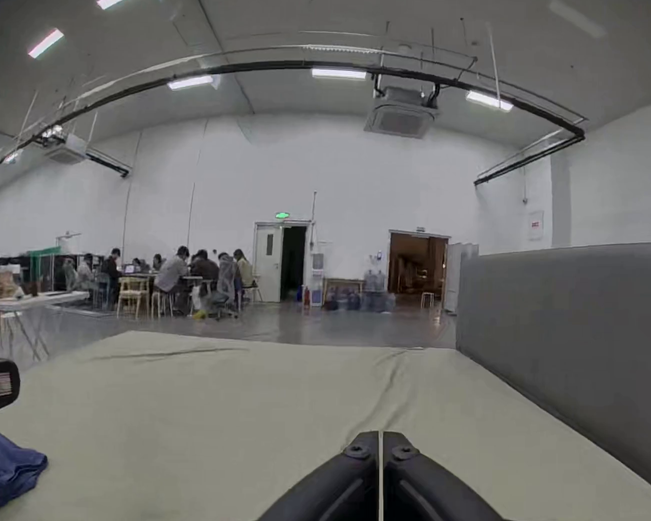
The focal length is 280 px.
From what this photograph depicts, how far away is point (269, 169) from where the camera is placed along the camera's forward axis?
744.1cm

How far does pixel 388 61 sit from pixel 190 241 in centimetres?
642.8

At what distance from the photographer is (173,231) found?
24.400ft

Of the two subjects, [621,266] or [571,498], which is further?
[621,266]

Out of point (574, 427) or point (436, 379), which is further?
point (436, 379)

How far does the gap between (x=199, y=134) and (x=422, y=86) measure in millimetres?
6109

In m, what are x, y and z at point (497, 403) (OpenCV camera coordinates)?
(0.523, 0.430, 0.679)

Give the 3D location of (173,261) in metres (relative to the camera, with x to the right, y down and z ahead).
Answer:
(-2.663, -0.077, 4.602)

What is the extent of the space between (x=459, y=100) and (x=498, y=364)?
23.351ft

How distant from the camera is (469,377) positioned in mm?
921

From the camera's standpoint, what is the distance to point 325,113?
7451mm

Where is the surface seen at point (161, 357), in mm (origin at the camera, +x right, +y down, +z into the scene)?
(-721, 373, 1057)

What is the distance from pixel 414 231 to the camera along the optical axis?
23.706 feet

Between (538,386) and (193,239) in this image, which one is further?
(193,239)

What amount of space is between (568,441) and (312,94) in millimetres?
7804

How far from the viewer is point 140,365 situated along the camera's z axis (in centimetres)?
93.6

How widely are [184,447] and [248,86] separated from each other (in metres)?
7.647

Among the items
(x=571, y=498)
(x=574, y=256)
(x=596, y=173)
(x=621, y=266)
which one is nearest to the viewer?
(x=571, y=498)

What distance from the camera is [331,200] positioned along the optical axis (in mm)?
7350

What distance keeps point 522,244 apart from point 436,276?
9.482ft

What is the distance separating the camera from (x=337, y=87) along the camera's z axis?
6213mm

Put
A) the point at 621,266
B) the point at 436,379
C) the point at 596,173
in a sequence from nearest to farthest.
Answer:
the point at 621,266
the point at 436,379
the point at 596,173

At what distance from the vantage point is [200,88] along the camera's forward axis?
6.105 meters
